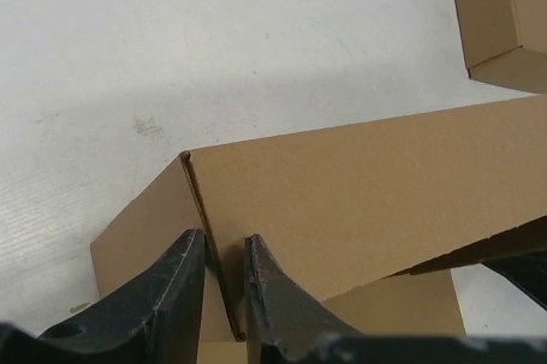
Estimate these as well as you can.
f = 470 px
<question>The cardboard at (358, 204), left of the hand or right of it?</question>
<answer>right</answer>
